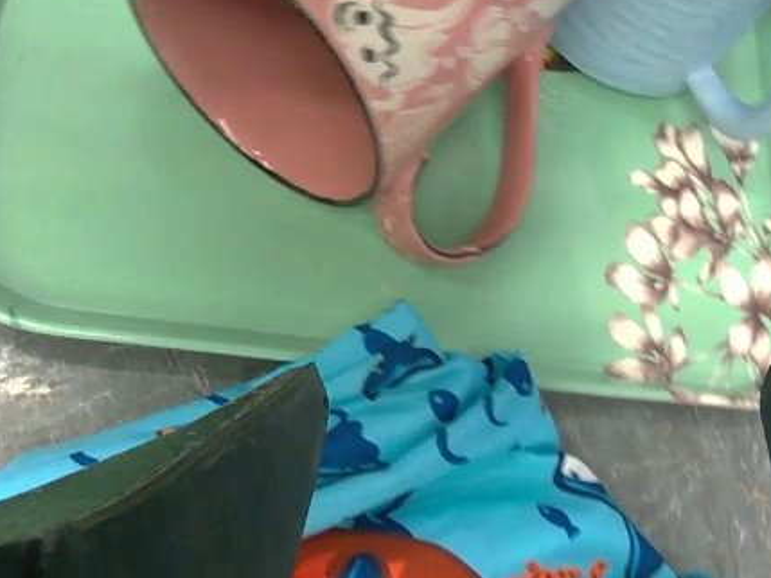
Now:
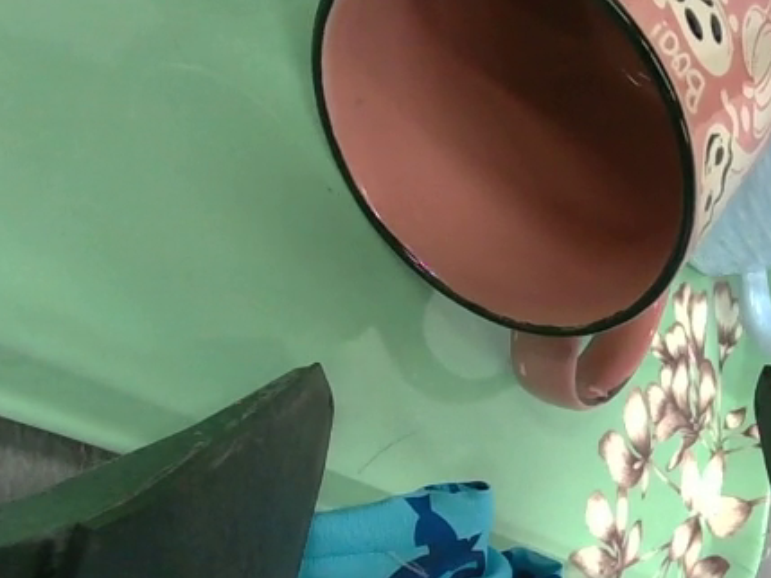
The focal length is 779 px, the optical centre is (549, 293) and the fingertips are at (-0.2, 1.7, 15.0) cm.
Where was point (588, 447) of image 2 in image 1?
[593, 280]
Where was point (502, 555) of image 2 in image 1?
[465, 354]
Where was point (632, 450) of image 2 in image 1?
[649, 274]
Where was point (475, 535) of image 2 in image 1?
[409, 336]
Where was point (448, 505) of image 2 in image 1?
[385, 321]
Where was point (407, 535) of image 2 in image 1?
[363, 349]
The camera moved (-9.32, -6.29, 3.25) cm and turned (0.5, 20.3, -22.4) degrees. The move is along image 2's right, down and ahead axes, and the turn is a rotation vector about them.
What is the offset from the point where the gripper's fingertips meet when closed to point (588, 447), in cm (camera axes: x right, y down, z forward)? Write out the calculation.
Match in image 1: (593, 280)
Lens distortion: small
With the camera's turn undone = (593, 280) rotated by (-0.5, -20.3, 22.4) degrees = (318, 249)
Parallax in x = 318 - 588 = -270 px
Pixels from centre = 318 - 549 = -231 px
Depth = (focal length · move right - pixels from centre · move ahead) / parallax = (779 · (-9.32) - (-231) · 3.25) / (-270) = (-7260.28 - (-750.75)) / (-270) = -6509.53 / (-270) = 24.1 cm
Right of the camera = (x - centre x) · depth / focal length = (588 - 549) · 24.1 / 779 = 1.2 cm
Down from the camera = (y - centre y) · depth / focal length = (447 - 293) · 24.1 / 779 = 4.8 cm
Offset = (right, down, depth) - fingertips = (1.2, 4.8, 24.1) - (-0.2, 1.7, 15.0) = (1.4, 3.1, 9.1) cm
Is that point where the fingertips would close? no
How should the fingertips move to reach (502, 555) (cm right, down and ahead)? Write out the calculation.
Match in image 1: (465, 354)
Lens distortion: small
With the camera's turn undone = (465, 354) rotated by (-0.5, -20.3, 22.4) degrees = (148, 269)
Parallax in x = 148 - 502 = -354 px
Pixels from centre = 148 - 549 = -401 px
Depth = (focal length · move right - pixels from centre · move ahead) / parallax = (779 · (-9.32) - (-401) · 3.25) / (-354) = (-7260.28 - (-1303.25)) / (-354) = -5957.03 / (-354) = 16.8 cm
Right of the camera = (x - centre x) · depth / focal length = (502 - 549) · 16.8 / 779 = -1.0 cm
Down from the camera = (y - centre y) · depth / focal length = (555 - 293) · 16.8 / 779 = 5.7 cm
Offset = (right, down, depth) - fingertips = (-1.0, 5.7, 16.8) - (-0.2, 1.7, 15.0) = (-0.8, 4.0, 1.8) cm
Is that point where the fingertips would close? no
